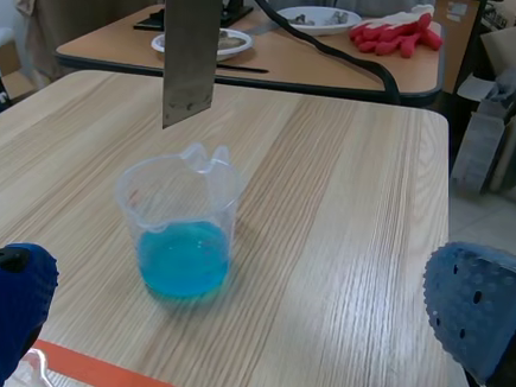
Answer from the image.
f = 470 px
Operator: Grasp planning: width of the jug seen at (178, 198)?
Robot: 77 mm
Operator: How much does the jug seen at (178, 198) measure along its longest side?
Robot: 113 mm
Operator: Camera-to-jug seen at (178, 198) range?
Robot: 396 mm
